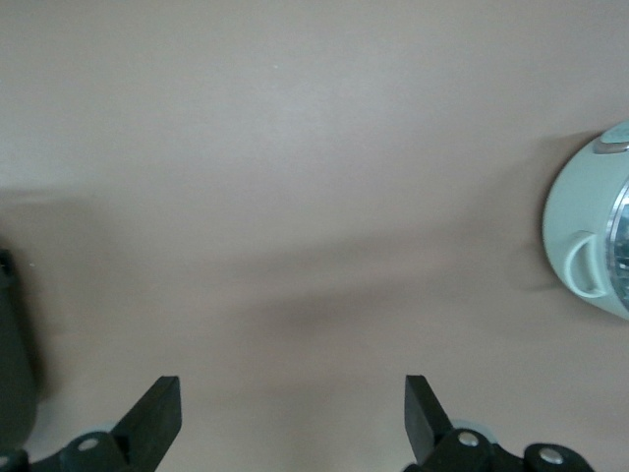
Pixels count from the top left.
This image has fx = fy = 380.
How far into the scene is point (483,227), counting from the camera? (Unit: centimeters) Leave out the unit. 51.8
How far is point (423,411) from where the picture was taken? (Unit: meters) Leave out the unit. 0.123
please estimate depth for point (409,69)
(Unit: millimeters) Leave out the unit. 475
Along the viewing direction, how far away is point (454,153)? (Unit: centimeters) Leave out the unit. 49.7
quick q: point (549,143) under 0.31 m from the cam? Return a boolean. False
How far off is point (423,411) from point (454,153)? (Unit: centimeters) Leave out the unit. 43.5
